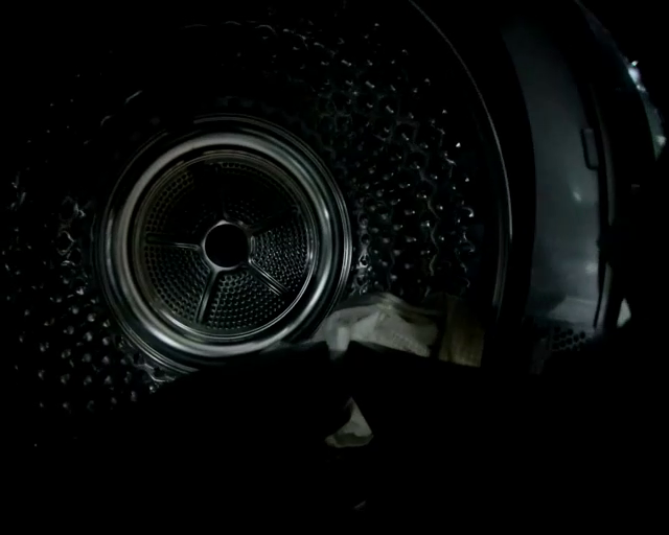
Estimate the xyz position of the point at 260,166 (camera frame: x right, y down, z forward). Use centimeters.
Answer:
(-16.7, -22.5, 30.0)

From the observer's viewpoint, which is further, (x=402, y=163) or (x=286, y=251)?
(x=286, y=251)

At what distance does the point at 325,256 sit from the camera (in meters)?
0.40

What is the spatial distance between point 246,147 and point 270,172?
3.07 inches

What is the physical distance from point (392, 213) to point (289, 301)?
1.023 feet

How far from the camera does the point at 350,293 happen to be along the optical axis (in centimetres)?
40.2

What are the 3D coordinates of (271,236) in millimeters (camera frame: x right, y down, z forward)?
(-148, -70, 347)

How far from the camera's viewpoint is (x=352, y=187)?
0.34 meters

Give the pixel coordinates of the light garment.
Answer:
(355, 423)

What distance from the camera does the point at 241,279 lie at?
1.058 ft

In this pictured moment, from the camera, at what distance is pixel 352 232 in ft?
1.31

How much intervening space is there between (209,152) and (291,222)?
0.24 meters

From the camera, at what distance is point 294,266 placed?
1.256 feet

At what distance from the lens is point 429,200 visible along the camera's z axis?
0.22 meters

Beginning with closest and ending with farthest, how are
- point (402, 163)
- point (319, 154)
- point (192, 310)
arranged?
point (402, 163)
point (192, 310)
point (319, 154)

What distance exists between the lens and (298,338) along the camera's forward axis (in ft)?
1.16

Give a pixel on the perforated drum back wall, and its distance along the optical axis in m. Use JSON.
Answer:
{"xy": [225, 246], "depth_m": 0.294}

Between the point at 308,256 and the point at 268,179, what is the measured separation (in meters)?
0.21

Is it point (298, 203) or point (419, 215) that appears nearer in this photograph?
point (419, 215)
